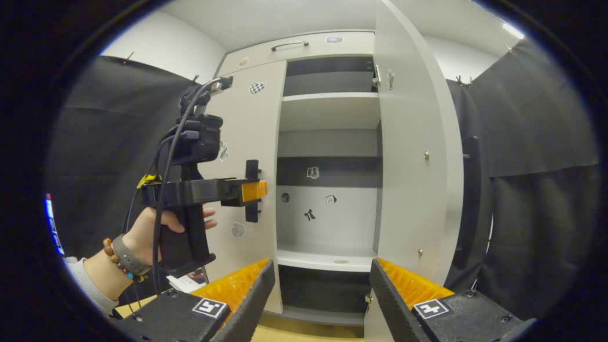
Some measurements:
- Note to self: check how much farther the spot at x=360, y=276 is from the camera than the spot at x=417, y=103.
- Around 412 mm deeper.
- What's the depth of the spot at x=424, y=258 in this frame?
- I'd estimate 115 mm.
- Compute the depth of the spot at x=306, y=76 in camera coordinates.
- About 541 mm from the camera.
